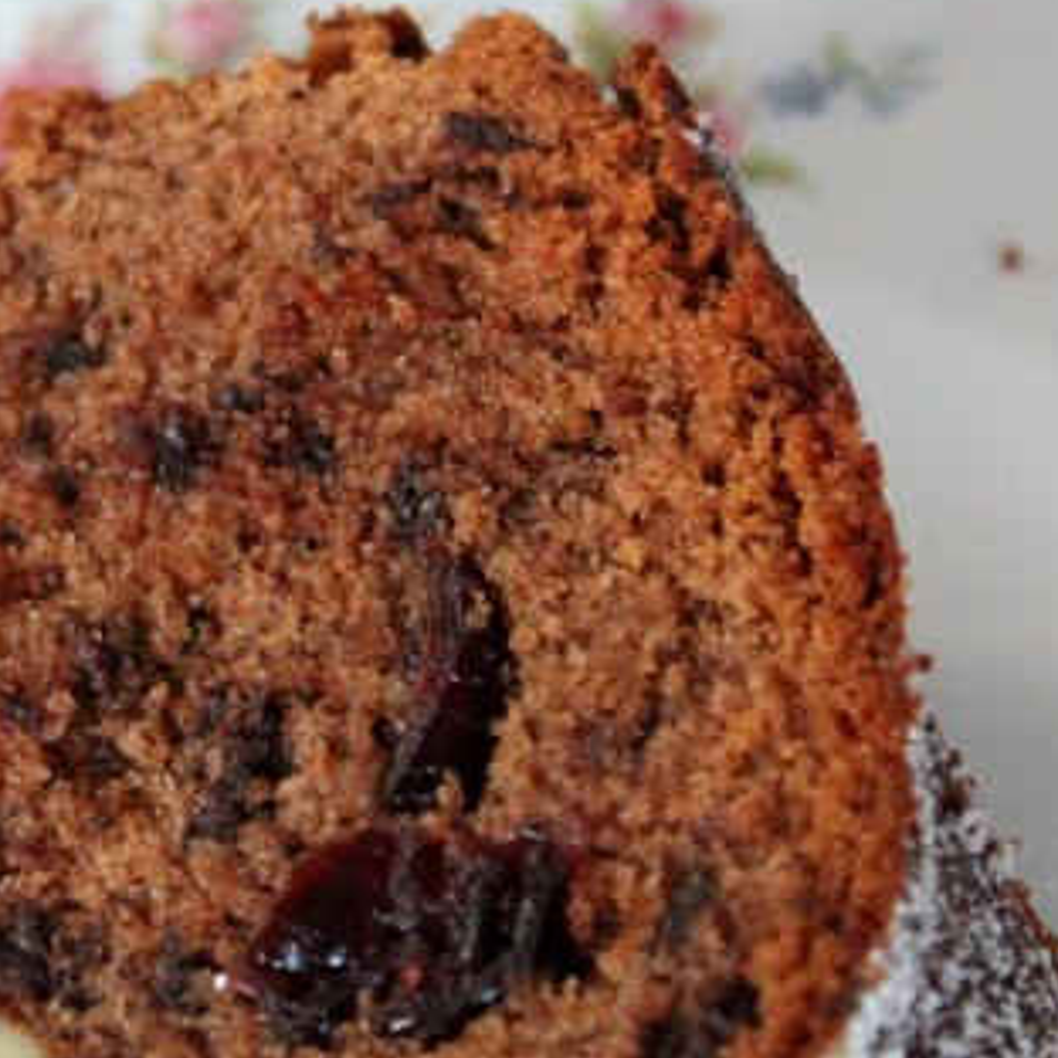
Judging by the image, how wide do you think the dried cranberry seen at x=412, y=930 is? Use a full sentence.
Width-wise, the dried cranberry seen at x=412, y=930 comes in at 1 centimetre.
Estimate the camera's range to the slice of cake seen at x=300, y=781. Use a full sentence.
The distance from the camera to the slice of cake seen at x=300, y=781 is 32 centimetres.
